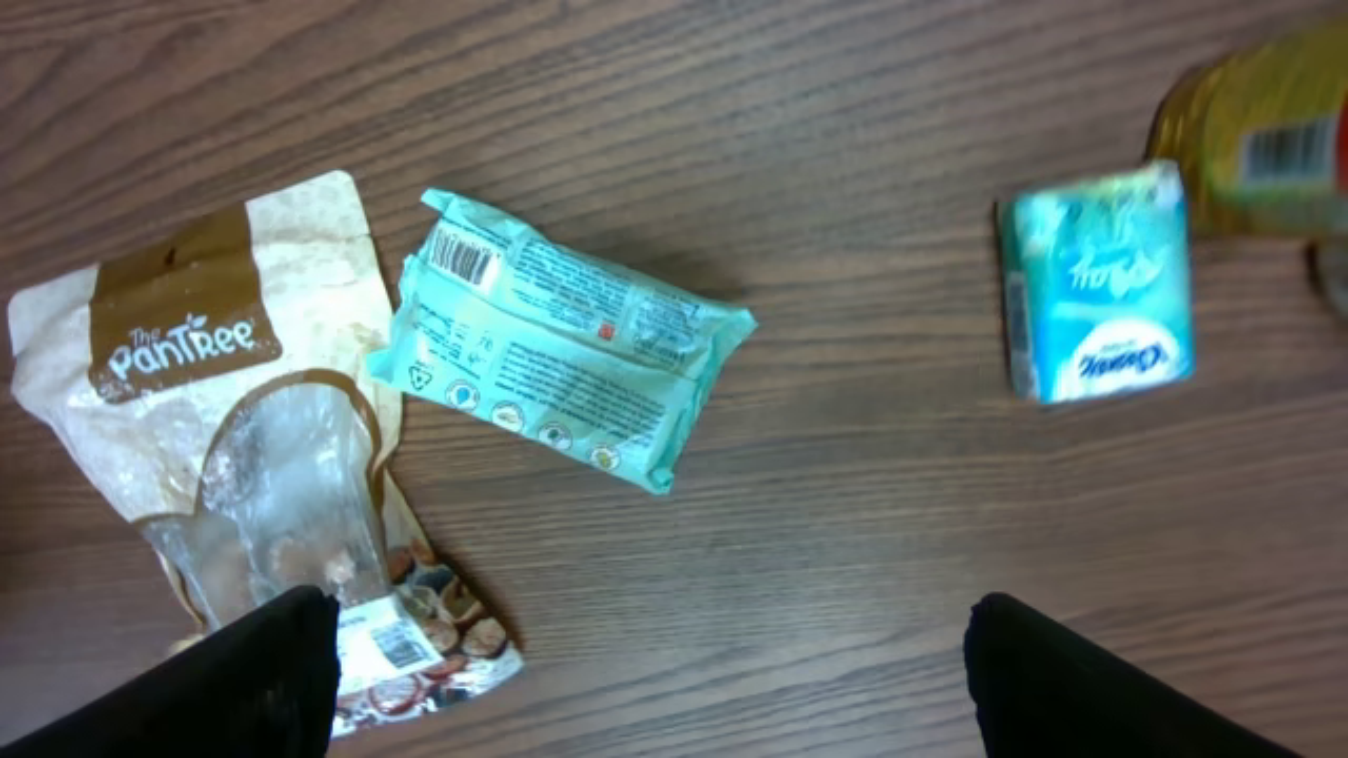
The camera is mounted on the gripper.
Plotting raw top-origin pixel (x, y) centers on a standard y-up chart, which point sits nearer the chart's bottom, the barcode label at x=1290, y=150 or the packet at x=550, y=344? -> the barcode label
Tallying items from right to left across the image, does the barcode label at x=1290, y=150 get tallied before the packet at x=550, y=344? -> yes
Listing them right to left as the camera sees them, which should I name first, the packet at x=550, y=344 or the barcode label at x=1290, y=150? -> the barcode label
